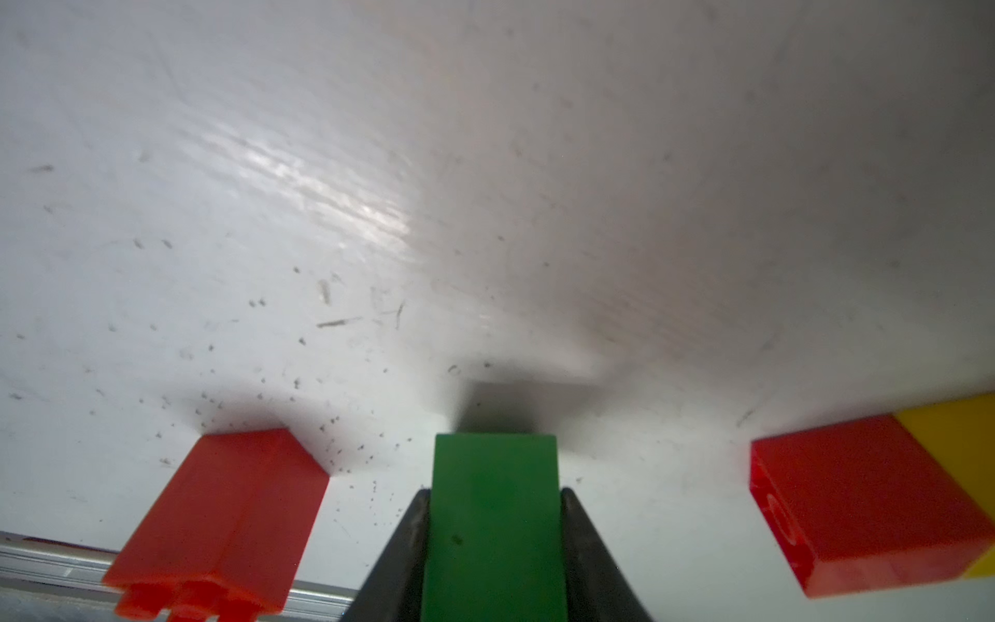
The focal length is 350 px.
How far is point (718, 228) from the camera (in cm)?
7.1
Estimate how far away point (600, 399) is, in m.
0.104
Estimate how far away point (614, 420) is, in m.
0.110
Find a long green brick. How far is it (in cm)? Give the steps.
Pixel: (495, 547)
Edge pixels: (429, 527), (559, 527)
Apparent span = 559 − 429 = 130 px
Real span ≈ 3.1 cm
Distance from the camera = focal length × real span ÷ apparent span = 350 × 3.1 ÷ 130 = 8.3 cm
